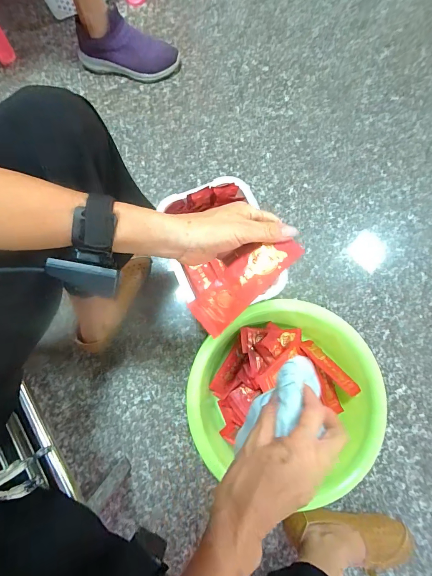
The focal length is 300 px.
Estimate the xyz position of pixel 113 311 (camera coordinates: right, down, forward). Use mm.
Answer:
(-192, 43, 567)

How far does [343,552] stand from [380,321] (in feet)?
1.357

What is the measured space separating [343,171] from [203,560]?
745 millimetres

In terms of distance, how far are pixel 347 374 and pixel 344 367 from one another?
0.042 ft

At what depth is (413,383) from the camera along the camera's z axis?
2.020ft

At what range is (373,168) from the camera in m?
0.712

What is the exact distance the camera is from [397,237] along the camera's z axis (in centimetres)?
68.2

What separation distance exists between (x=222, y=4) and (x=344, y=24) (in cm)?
31.7

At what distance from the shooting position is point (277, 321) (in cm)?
60.3

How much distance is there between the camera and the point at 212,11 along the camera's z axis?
0.786m

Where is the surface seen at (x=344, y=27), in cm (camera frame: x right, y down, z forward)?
(32.4, -65.9, 77.7)

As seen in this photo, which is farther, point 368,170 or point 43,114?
point 368,170

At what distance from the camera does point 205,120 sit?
73.3 cm

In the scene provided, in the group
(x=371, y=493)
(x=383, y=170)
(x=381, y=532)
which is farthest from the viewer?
(x=383, y=170)

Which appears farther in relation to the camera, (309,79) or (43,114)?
(309,79)

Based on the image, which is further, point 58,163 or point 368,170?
point 368,170

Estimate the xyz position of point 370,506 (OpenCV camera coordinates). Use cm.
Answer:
(29.2, 41.3, 57.3)

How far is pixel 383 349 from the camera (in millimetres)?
635

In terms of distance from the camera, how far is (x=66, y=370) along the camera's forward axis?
631 millimetres

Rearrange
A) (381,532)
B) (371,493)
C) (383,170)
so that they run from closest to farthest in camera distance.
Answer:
(381,532) < (371,493) < (383,170)

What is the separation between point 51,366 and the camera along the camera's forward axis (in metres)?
0.629

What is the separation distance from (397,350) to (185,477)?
1.634 ft

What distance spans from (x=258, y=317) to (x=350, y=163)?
1.451 ft
